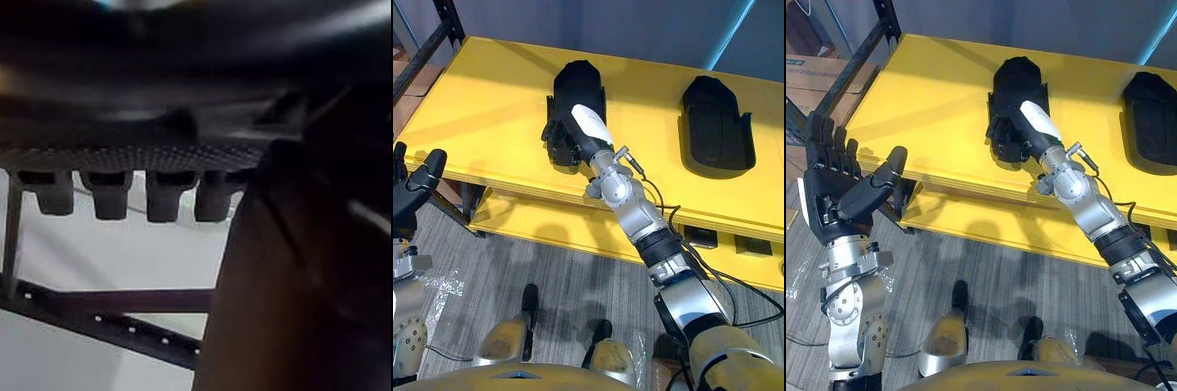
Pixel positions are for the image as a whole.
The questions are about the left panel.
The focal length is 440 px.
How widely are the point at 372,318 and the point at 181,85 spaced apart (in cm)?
3.1

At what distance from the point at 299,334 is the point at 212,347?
0.020 metres

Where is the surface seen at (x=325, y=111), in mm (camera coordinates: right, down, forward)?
(16, -10, 58)

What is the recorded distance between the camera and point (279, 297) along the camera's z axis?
0.173ft

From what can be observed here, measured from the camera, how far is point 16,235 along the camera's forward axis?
561 millimetres

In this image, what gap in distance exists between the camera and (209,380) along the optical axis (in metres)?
0.065

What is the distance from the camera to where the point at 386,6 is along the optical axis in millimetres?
48

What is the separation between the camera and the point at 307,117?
5.9 centimetres

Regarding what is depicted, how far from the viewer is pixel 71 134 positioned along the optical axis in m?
0.062

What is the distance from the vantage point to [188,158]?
0.257 feet

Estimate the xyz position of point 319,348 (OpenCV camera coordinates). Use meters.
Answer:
(0.013, 0.017, 0.048)

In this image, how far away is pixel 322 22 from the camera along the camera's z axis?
0.156 ft

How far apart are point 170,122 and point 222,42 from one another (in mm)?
14
